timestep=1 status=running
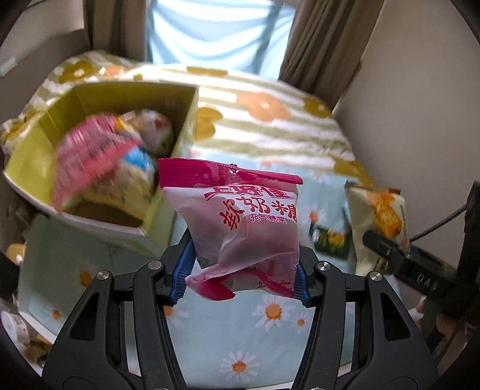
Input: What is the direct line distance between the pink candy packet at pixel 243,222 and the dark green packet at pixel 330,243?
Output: 11.3 in
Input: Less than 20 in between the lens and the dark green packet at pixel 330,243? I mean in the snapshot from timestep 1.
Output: yep
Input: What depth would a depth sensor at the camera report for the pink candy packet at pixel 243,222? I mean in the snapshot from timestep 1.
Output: 3.3 in
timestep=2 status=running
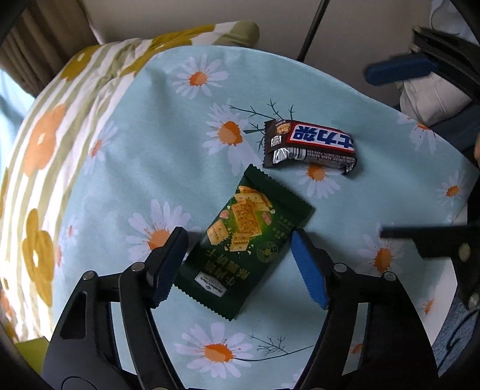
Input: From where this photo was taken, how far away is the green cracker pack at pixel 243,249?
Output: 4.7 in
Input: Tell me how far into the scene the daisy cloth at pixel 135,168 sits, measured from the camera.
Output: 5.7 in
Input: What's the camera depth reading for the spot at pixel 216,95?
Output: 6.4 in
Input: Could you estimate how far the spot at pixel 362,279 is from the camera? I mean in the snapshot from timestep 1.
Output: 2.6 in
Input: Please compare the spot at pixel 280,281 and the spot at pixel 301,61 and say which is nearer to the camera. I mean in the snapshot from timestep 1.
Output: the spot at pixel 280,281
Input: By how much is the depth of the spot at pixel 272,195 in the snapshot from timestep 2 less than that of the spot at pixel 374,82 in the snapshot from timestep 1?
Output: 25.0 in
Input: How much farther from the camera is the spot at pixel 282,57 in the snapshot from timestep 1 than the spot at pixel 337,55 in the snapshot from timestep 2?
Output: 30.1 in
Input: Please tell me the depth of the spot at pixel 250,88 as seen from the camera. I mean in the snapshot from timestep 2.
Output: 6.2 in
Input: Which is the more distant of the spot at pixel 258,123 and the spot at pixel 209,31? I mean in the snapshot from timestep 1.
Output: the spot at pixel 209,31
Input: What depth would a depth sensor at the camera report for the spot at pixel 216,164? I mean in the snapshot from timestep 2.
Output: 5.7 in
